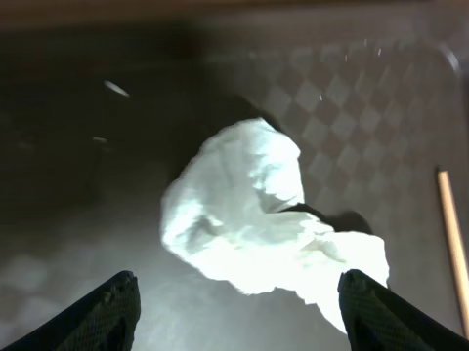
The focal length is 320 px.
Question: What is the distance that the fingertips are from the wooden stick at column 454, row 238?
Answer: The wooden stick at column 454, row 238 is located 170 millimetres from the end effector's fingertips.

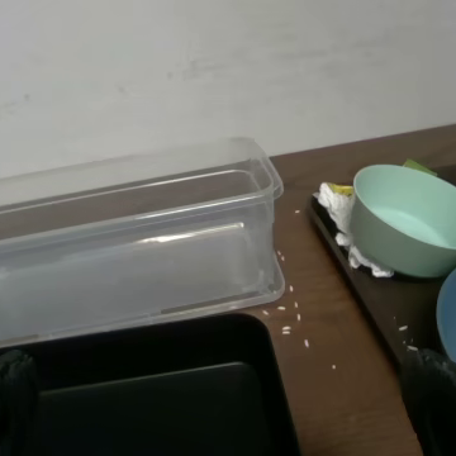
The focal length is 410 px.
Question: What is the distance that the fingertips are from the mint-green bowl at column 407, row 214?
Answer: The mint-green bowl at column 407, row 214 is located 359 millimetres from the end effector's fingertips.

